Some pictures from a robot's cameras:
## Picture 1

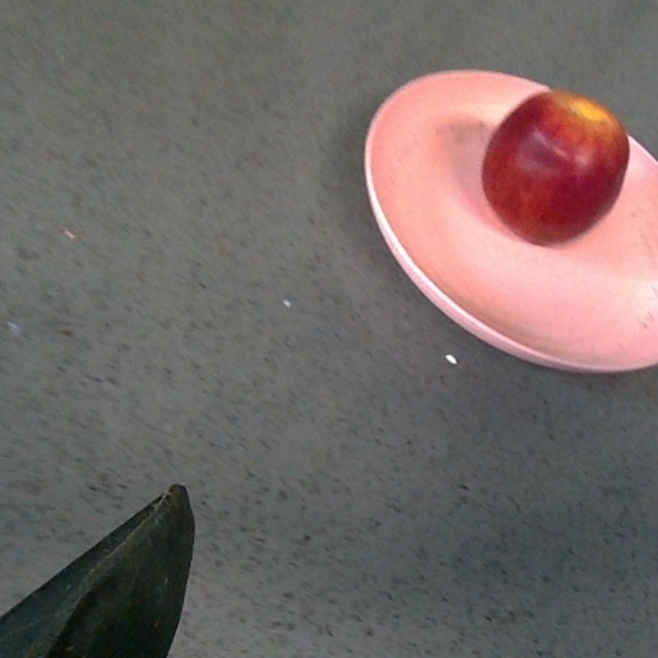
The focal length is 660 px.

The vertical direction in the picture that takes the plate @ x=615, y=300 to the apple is up.
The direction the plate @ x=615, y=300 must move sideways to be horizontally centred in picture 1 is left.
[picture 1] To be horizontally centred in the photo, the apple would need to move left.
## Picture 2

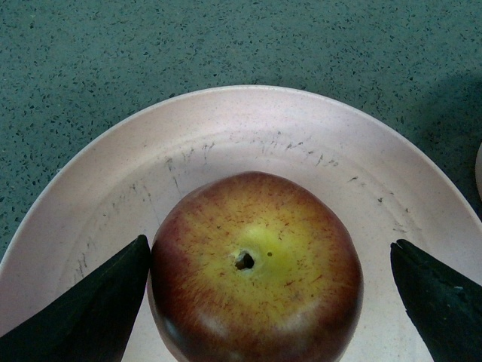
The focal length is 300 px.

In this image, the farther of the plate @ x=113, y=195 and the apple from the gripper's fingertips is the plate.
